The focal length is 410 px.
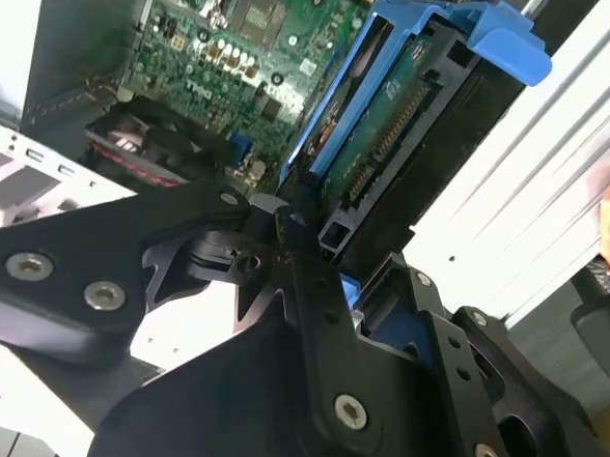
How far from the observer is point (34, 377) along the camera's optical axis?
2.48 inches

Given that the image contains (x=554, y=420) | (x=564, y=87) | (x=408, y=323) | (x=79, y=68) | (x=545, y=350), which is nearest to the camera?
(x=554, y=420)

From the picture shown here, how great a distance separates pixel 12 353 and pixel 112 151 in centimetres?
24.1

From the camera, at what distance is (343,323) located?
0.083m

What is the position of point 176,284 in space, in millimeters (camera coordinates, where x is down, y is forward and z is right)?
(14, 103, -32)

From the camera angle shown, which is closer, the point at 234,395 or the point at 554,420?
the point at 234,395

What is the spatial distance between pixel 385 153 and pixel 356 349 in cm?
6.4

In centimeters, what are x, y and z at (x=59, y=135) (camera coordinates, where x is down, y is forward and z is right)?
(-7.0, 30.8, -18.4)

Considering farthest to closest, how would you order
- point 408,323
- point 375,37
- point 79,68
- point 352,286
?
1. point 79,68
2. point 375,37
3. point 352,286
4. point 408,323

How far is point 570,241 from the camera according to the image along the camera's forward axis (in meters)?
0.471

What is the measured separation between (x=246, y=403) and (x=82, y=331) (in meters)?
0.028

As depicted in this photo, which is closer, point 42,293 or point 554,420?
point 42,293

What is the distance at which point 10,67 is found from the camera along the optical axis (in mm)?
257

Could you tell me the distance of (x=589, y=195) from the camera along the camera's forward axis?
0.437m

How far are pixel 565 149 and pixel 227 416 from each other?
45.9cm

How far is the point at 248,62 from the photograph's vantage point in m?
0.371

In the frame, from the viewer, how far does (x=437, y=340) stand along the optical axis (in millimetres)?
95

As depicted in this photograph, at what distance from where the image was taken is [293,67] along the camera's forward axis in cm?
37.8

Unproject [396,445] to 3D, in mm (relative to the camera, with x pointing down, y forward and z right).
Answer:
(38, 71, 16)

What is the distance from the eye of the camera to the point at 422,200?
4.99 inches

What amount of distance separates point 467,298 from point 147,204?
507 millimetres
